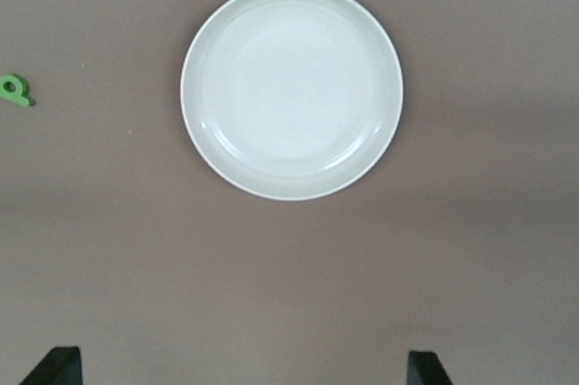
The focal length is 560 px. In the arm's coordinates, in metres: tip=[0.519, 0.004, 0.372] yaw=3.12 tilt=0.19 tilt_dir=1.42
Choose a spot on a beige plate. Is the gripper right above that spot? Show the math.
Beige plate: at (290, 92)
Spot straight below the gripper: (279, 108)
Offset right in the picture ≈ 0.010 m
Offset up in the picture ≈ 0.015 m
Picture right, in the arm's axes = (cos(yaw), sin(yaw)) = (cos(3.12), sin(3.12)) = (-1.000, 0.022)
Picture up, in the arm's axes = (-sin(yaw), cos(yaw)) = (-0.022, -1.000)
Move = offset right · picture right + offset up · picture up = 0.010 · (-1.000, 0.022) + 0.015 · (-0.022, -1.000) = (-0.010, -0.015) m
Goal = tip + move = (0.519, 0.004) + (-0.010, -0.015) = (0.509, -0.011) m
Length of the move = √((-0.010)² + (-0.015)²) = 0.018 m
Lined up (within 0.02 m)? 0.018 < 0.02, so yes
